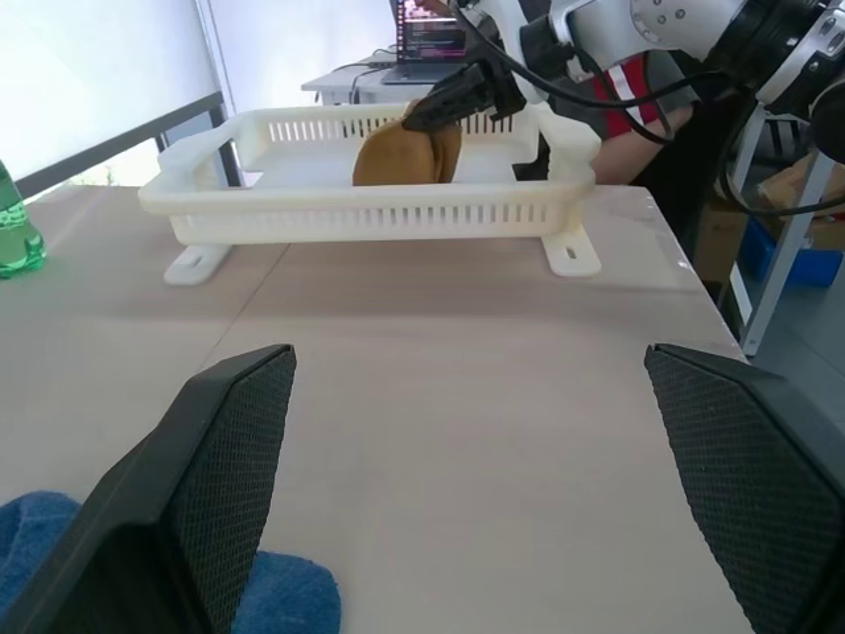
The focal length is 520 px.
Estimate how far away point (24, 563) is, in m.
0.232
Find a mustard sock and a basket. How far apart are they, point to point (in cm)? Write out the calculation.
Mustard sock: at (403, 152), depth ≈ 43.8 cm
Basket: at (369, 210), depth ≈ 37.5 cm
Offset in the image plane ≈ 6.6 cm
Depth offset = 43.8 - 37.5 = 6.3 cm
Distance = √(offset in the image plane² + depth offset²) = √(6.6² + 6.3²) = 9.1 cm
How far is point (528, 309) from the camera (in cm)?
41.4
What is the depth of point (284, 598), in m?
0.220
